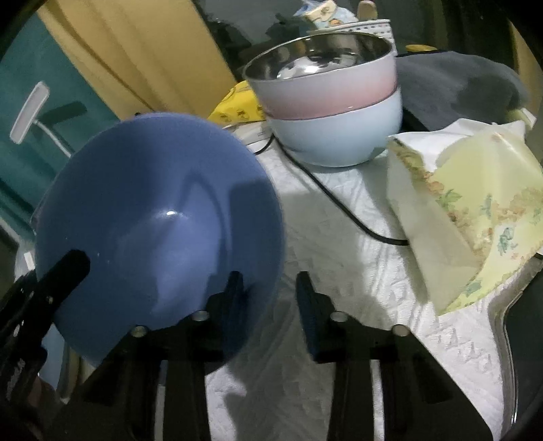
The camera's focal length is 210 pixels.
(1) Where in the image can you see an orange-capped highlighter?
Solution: Can't see any orange-capped highlighter.
